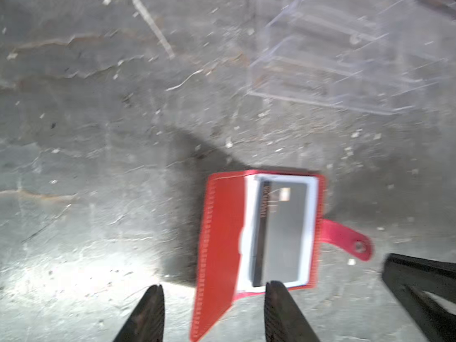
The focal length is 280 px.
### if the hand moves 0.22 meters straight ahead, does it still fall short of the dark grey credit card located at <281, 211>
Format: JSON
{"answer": false}

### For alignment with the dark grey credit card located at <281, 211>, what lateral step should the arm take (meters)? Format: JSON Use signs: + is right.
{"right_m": 0.061}

